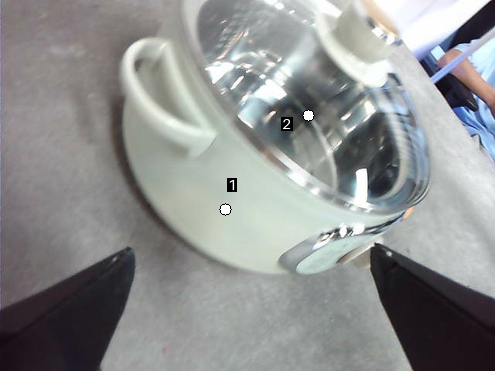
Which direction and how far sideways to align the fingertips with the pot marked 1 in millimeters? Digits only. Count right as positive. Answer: -18
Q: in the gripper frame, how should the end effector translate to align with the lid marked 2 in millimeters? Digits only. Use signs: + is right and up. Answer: (62, 8)
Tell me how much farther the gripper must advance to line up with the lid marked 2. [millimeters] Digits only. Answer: 283
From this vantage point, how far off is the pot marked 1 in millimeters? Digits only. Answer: 230
